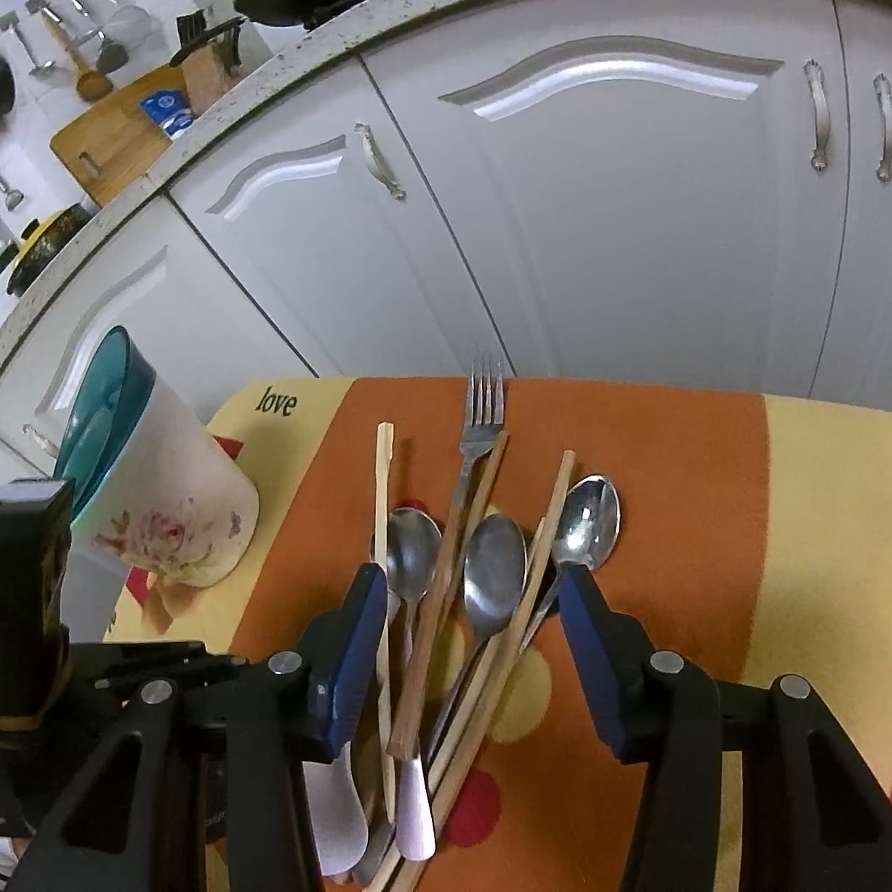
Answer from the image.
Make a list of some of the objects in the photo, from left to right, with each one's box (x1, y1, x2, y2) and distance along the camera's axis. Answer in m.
white floral cup: [56, 328, 259, 587]; 0.200 m
metal spoon: [352, 507, 441, 886]; 0.202 m
wooden chopstick: [387, 430, 507, 761]; 0.154 m
metal fork: [388, 356, 505, 761]; 0.251 m
metal spoon: [427, 514, 527, 758]; 0.180 m
metal spoon: [520, 475, 621, 653]; 0.176 m

